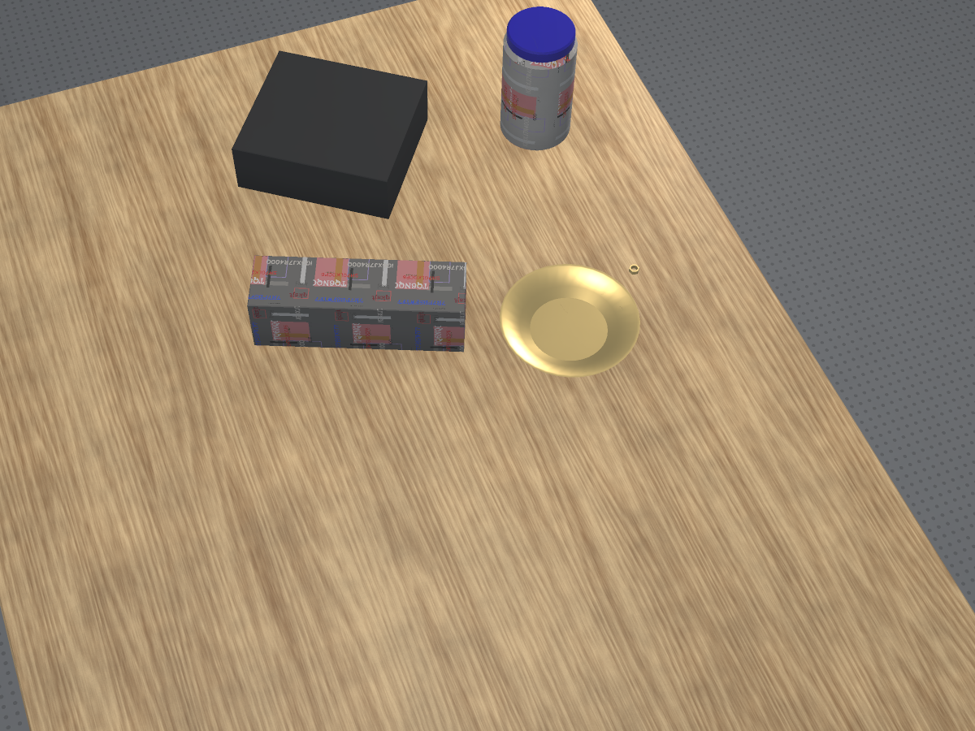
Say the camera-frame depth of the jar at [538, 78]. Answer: ~1.61 m
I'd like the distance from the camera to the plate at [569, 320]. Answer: ~1.58 m
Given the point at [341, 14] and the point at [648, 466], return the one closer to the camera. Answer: The point at [648, 466]
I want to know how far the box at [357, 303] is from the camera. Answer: ~1.50 m
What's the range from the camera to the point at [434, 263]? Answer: ~1.53 m
